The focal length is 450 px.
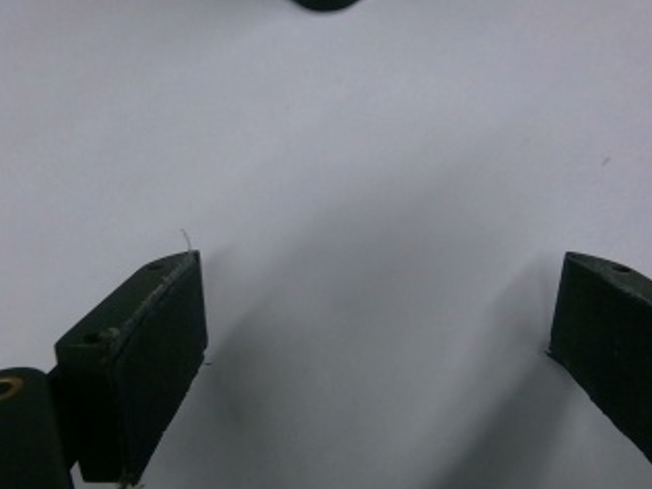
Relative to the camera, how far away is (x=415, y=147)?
0.131m

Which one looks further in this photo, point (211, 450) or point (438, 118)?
point (438, 118)

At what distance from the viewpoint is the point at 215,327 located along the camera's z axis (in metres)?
0.113

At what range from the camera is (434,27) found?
5.93 inches

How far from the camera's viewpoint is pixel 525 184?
0.401 feet

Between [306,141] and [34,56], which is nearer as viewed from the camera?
[306,141]

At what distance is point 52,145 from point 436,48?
5.00 inches

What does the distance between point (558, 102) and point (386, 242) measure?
0.232ft

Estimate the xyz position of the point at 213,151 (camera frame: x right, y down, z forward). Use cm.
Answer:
(-3.4, -2.8, 13.6)

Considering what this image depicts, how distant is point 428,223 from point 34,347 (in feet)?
0.349

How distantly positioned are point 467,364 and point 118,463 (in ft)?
0.243

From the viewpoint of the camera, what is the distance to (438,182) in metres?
0.125

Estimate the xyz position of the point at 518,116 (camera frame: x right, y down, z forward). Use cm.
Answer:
(5.8, -3.8, 13.2)

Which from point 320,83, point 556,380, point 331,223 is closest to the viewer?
point 556,380

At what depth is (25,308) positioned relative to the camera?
0.119 metres

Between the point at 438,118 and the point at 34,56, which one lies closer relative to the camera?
the point at 438,118

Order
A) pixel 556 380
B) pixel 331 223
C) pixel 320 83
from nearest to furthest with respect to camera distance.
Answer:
1. pixel 556 380
2. pixel 331 223
3. pixel 320 83

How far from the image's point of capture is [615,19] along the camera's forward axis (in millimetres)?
146

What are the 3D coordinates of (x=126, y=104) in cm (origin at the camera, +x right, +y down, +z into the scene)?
(-6.5, -4.6, 14.6)

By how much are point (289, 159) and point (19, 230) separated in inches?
3.15

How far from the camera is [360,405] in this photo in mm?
102

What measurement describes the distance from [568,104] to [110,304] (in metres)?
0.134

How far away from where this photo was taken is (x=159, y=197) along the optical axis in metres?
0.131
